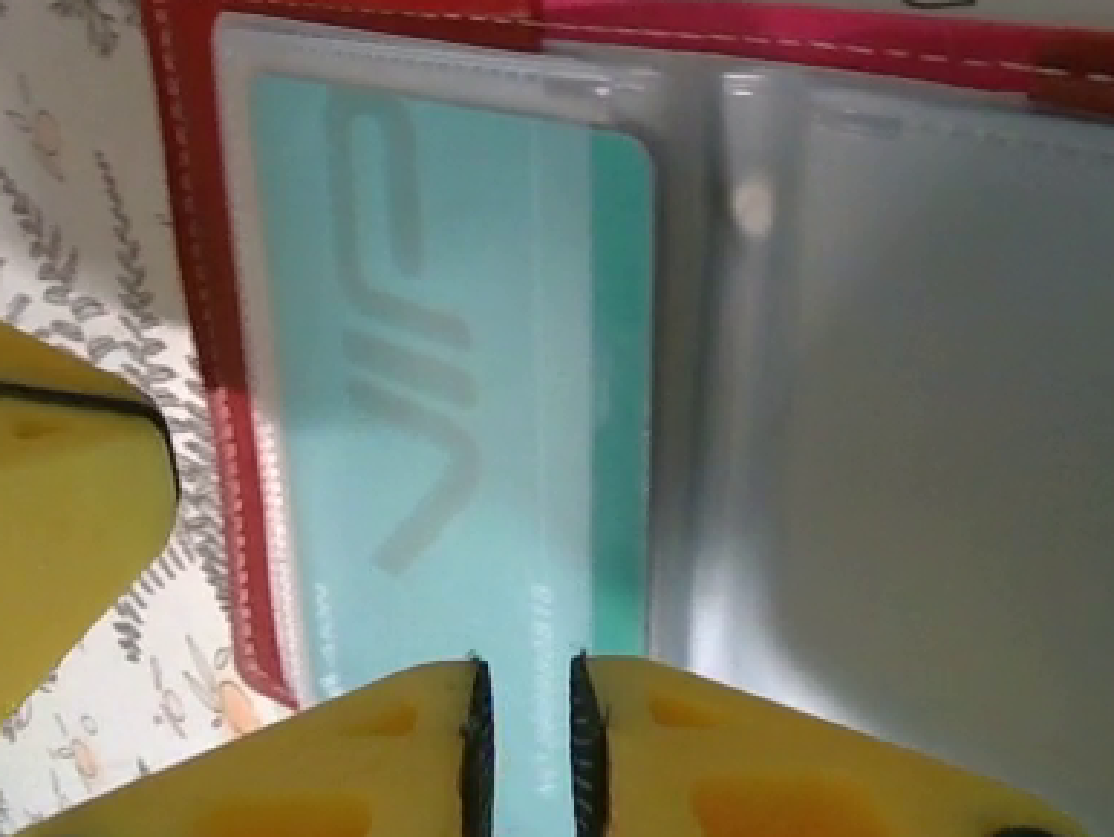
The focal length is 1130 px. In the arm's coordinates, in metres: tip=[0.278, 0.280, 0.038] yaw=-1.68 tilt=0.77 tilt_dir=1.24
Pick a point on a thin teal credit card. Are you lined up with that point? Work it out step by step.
Thin teal credit card: at (457, 402)
Spot straight below the gripper: (653, 624)
Error right in the image ≈ -0.023 m
Error up in the image ≈ 0.017 m
Image right, in the arm's axes = (cos(yaw), sin(yaw)) = (cos(-1.68), sin(-1.68)) = (-0.109, -0.994)
Image up, in the arm's axes = (-sin(yaw), cos(yaw)) = (0.994, -0.109)
Move = error right × image right + error up × image up = -0.023 × (-0.109, -0.994) + 0.017 × (0.994, -0.109) = (0.019, 0.021) m
Goal = tip + move = (0.278, 0.280) + (0.019, 0.021) = (0.297, 0.301) m
Length of the move = √(0.019² + 0.021²) = 0.028 m
Lined up (within 0.02 m)? 0.028 ≥ 0.02, so no
